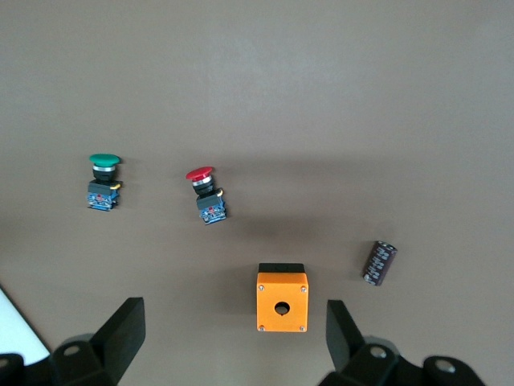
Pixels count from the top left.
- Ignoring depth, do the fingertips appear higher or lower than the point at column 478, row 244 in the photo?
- lower
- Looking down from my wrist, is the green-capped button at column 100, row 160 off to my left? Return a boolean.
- true
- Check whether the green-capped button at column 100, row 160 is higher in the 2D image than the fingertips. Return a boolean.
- true
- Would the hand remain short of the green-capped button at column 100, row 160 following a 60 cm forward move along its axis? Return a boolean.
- false
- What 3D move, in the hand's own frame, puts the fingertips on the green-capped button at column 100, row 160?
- left by 20.5 cm, then up by 7.5 cm, then forward by 27.6 cm
